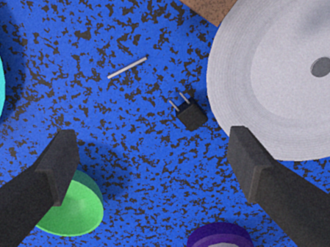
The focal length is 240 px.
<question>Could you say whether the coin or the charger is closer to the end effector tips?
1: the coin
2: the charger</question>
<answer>2</answer>
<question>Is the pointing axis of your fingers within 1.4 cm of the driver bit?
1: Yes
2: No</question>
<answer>2</answer>
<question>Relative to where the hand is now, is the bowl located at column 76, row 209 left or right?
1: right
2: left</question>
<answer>2</answer>
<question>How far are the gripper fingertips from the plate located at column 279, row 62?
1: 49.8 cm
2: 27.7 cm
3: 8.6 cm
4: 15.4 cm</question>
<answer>4</answer>
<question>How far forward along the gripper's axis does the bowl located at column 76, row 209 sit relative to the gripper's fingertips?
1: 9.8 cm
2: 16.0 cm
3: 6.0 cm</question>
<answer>1</answer>
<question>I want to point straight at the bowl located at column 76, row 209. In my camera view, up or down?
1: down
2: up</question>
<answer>1</answer>
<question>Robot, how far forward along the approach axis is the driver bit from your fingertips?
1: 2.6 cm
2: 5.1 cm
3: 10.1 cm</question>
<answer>3</answer>
